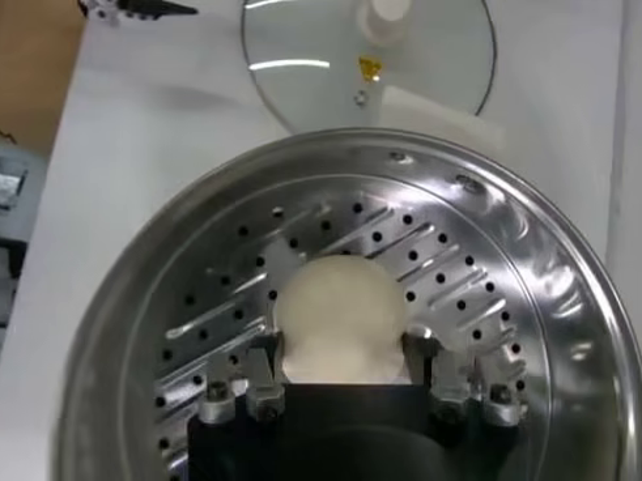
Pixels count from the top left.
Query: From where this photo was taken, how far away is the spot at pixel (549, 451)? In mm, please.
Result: As far as I can tell, the spot at pixel (549, 451) is 264 millimetres from the camera.
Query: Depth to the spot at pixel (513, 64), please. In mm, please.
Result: Seen from the camera, the spot at pixel (513, 64) lies at a depth of 501 millimetres.
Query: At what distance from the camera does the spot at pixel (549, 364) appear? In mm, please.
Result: The camera's distance to the spot at pixel (549, 364) comes out to 271 millimetres.
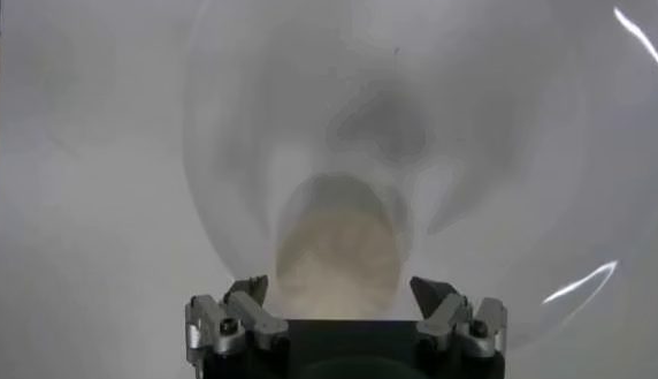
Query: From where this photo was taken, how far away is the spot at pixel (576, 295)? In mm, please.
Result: As far as I can tell, the spot at pixel (576, 295) is 279 millimetres from the camera.
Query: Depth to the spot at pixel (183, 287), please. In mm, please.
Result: Seen from the camera, the spot at pixel (183, 287) lies at a depth of 274 millimetres.
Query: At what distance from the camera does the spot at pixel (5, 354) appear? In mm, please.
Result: The camera's distance to the spot at pixel (5, 354) comes out to 275 millimetres.
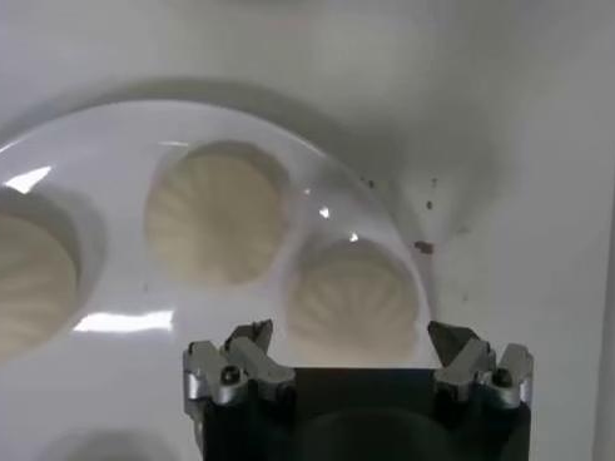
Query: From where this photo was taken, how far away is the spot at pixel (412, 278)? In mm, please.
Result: As far as I can tell, the spot at pixel (412, 278) is 257 millimetres from the camera.
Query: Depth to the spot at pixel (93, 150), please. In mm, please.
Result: Seen from the camera, the spot at pixel (93, 150) lies at a depth of 241 millimetres.
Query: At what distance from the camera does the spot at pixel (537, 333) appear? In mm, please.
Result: The camera's distance to the spot at pixel (537, 333) comes out to 291 millimetres.
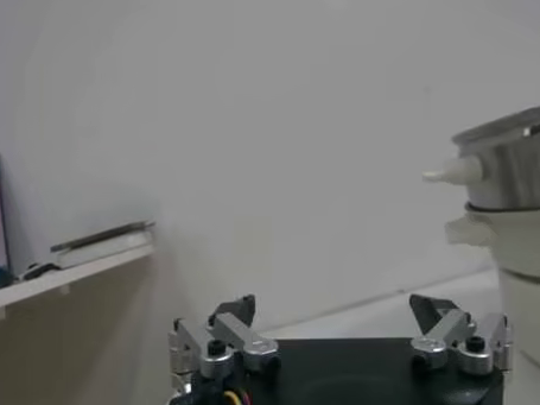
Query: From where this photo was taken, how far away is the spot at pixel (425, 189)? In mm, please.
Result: As far as I can tell, the spot at pixel (425, 189) is 641 millimetres from the camera.
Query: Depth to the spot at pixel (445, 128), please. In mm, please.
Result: Seen from the camera, the spot at pixel (445, 128) lies at a depth of 631 millimetres.
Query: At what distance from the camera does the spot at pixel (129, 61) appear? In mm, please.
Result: The camera's distance to the spot at pixel (129, 61) comes out to 738 millimetres.
